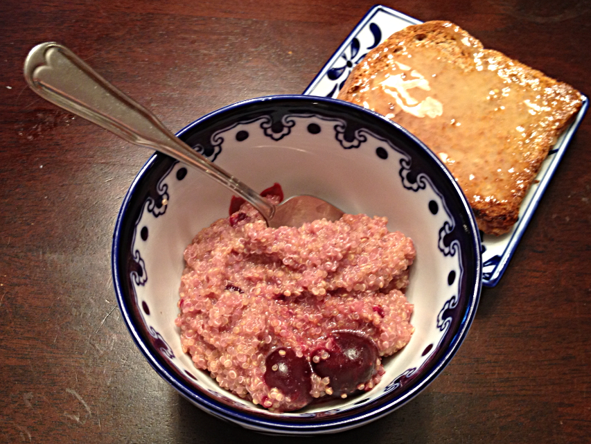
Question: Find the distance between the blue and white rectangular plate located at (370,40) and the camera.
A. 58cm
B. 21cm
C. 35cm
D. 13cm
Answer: C

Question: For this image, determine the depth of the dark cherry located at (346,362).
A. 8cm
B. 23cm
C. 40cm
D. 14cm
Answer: B

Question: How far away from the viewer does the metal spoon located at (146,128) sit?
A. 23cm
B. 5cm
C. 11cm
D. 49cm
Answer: A

